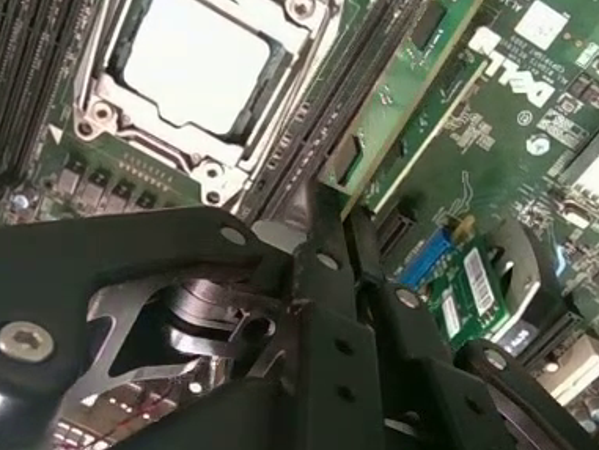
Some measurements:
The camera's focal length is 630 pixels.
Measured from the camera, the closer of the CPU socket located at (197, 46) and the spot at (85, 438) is the CPU socket located at (197, 46).
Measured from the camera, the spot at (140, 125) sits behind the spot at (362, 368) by 0.140 m.
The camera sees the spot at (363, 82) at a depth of 0.219 m.
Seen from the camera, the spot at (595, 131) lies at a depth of 0.225 m.
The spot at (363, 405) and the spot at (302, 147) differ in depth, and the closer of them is the spot at (363, 405).
